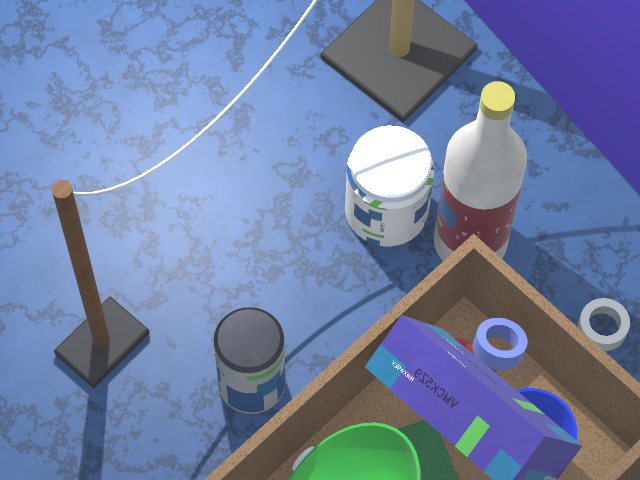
Input: In the actual world, the box near (471, 404) is how far from the bottle near (482, 177)? (Unit: feet) Format: JSON
Output: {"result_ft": 0.7}
Input: How far does pixel (391, 360) sit from pixel (74, 392)? (Unit: feet) Format: JSON
Output: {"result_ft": 1.1}
Input: Please tell me the depth of the bottle near (482, 177) as seen from the camera. (Unit: feet) Format: JSON
Output: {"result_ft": 5.7}
